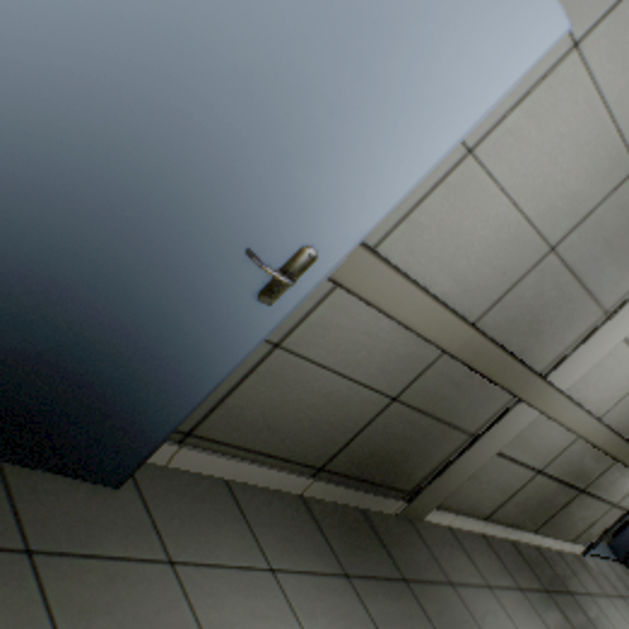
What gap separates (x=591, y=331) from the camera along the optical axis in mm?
3904

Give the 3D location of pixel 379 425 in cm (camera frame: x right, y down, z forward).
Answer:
(32, 53, 359)

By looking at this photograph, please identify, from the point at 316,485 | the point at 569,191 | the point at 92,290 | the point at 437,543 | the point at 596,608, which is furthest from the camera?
the point at 596,608

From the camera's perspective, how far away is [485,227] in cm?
297

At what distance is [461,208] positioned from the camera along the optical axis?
9.31ft

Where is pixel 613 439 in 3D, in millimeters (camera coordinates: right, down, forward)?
(2074, 867, 4999)

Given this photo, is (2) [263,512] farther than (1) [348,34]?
Yes

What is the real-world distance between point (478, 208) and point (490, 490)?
2439mm

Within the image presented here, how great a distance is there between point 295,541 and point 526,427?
173 cm

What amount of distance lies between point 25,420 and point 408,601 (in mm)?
2015

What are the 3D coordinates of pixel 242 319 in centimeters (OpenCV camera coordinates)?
(-19, 3, 242)

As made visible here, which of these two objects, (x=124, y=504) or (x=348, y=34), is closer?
(x=348, y=34)

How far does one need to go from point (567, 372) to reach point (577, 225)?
3.65 ft

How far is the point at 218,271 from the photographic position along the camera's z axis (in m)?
2.28

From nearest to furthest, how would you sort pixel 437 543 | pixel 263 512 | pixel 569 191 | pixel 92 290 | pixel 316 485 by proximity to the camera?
pixel 92 290 → pixel 569 191 → pixel 263 512 → pixel 316 485 → pixel 437 543

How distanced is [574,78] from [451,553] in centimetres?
286

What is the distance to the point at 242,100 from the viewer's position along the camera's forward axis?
6.52 feet

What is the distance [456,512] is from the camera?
4701 millimetres

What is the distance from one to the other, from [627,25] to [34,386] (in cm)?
219

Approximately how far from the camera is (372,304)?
9.55 feet

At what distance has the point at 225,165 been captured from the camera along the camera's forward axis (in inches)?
81.9

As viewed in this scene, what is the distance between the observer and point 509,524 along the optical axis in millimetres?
5297

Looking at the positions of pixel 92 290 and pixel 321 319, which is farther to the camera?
pixel 321 319
